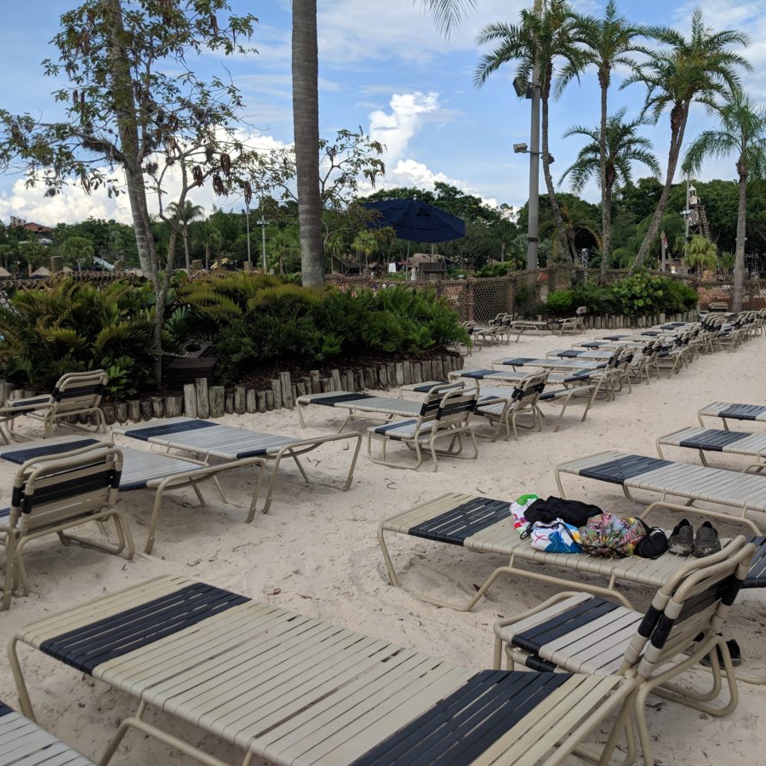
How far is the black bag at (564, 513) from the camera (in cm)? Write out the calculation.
Endpoints: (527, 507), (601, 514)
Real size ≈ 37.6 cm
Size in pixels = √((601 - 527)² + (514 - 507)²) = 74 px
Focal length ≈ 760 px
Depth = focal length · real size / size in pixels = 760 · 37.6 / 74 = 386.2 cm
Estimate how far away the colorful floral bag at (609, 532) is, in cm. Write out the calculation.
Endpoints: (578, 529), (645, 536)
Real size ≈ 31.5 cm
Size in pixels = √((645 - 578)² + (536 - 529)²) = 67 px
Depth = focal length · real size / size in pixels = 760 · 31.5 / 67 = 357.3 cm
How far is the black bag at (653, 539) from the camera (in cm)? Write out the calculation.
Endpoints: (658, 527), (646, 558)
Real size ≈ 15.9 cm
Size in pixels = √((658 - 646)² + (558 - 527)²) = 33 px
Depth = focal length · real size / size in pixels = 760 · 15.9 / 33 = 366.2 cm
